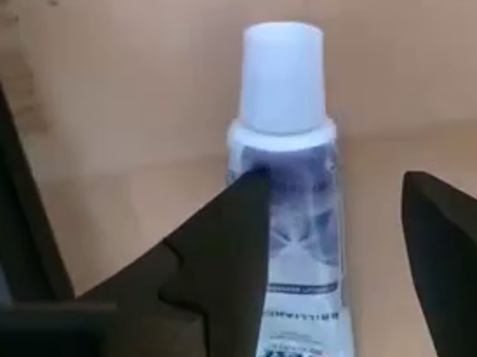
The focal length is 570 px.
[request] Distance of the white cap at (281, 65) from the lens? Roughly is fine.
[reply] approximately 12 centimeters
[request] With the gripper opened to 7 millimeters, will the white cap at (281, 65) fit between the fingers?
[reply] no
